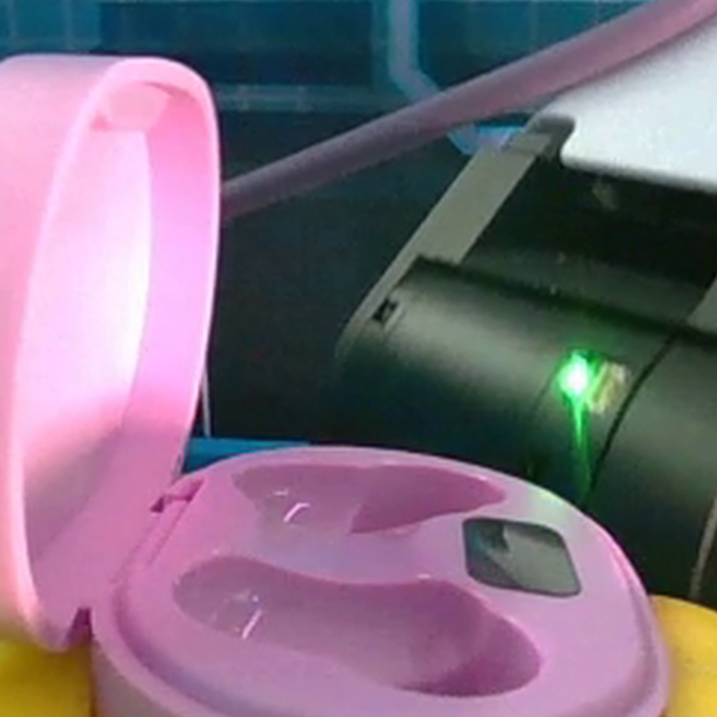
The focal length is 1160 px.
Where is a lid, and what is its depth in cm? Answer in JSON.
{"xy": [16, 309], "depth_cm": 6.4}
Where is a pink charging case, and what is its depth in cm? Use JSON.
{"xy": [274, 709], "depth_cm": 6.5}
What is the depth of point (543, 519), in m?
0.09
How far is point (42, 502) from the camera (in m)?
0.08
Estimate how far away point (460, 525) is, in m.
0.09
